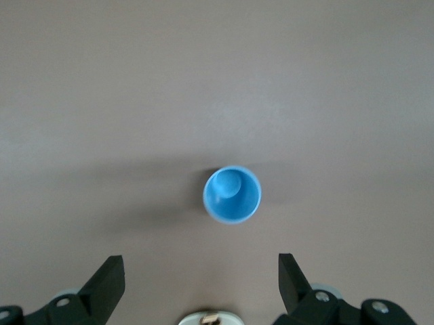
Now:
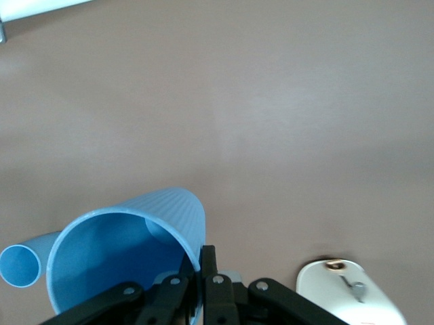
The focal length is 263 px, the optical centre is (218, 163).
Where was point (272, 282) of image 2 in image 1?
on the gripper
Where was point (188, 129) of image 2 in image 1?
[58, 160]
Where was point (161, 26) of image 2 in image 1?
[30, 36]
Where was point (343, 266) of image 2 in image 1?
[218, 323]
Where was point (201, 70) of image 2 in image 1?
[77, 93]
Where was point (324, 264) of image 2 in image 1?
[199, 320]
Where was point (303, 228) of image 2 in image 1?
[184, 277]
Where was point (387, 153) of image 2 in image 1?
[275, 203]
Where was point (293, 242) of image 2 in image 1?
[172, 291]
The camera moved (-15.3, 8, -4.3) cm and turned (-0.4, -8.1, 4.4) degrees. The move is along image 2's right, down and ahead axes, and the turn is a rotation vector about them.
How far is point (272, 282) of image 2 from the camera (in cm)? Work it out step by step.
Same point in image 1: it moves with the camera, so can't triangulate
Estimated depth ≈ 11.4 cm
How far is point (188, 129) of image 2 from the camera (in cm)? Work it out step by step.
Same point in image 1: (58, 160)
Lens distortion: small
With the camera's turn undone = (58, 160) rotated by (0.4, 8.1, -4.4) degrees = (105, 168)
Shift in x = 105 − 188 = -83 px
Pixels from centre = 105 − 218 = -113 px
Depth = (focal length × move right − pixels from centre × move ahead) / shift = (263 × (-15.3) − (-113) × (-4.3)) / (-83) = (-4023.9 − 485.9) / (-83) = -4509.8 / (-83) = 54.3 cm
